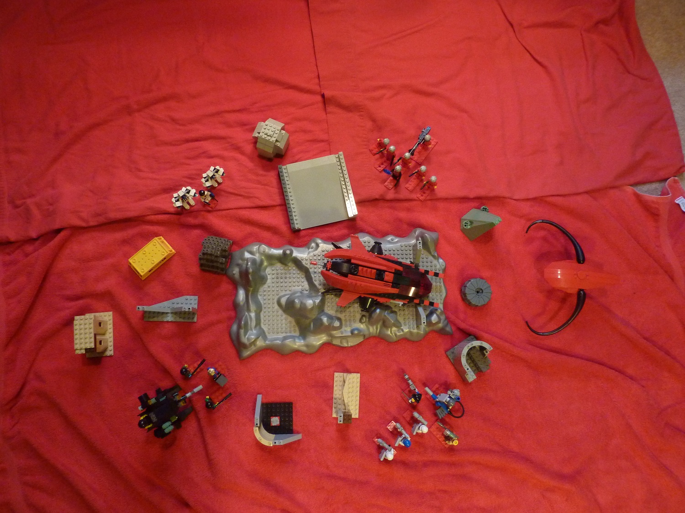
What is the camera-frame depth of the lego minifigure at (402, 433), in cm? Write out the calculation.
Edge pixels: (393, 421), (404, 446)
Physical span across the line of sight ≈ 4.9 cm
Apparent span = sqrt((404 - 393)^2 + (446 - 421)^2) = 27 px
Focal length ≈ 490 px
Depth = focal length * physical span / apparent span = 490 * 4.9 / 27 = 88.9 cm
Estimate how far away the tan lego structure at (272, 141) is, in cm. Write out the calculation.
Edge pixels: (270, 118), (270, 158)
Physical span across the line of sight ≈ 7.9 cm
Apparent span = 158 - 118 = 40 px
Depth = focal length * physical span / apparent span = 490 * 7.9 / 40 = 96.8 cm
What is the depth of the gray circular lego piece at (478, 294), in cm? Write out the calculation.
Edge pixels: (461, 292), (491, 292)
Physical span across the line of sight ≈ 5.8 cm
Apparent span = 491 - 461 = 30 px
Depth = focal length * physical span / apparent span = 490 * 5.8 / 30 = 94.7 cm
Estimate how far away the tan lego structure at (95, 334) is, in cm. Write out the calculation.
Edge pixels: (93, 313), (93, 357)
Physical span across the line of sight ≈ 7.9 cm
Apparent span = 357 - 313 = 44 px
Depth = focal length * physical span / apparent span = 490 * 7.9 / 44 = 88.0 cm
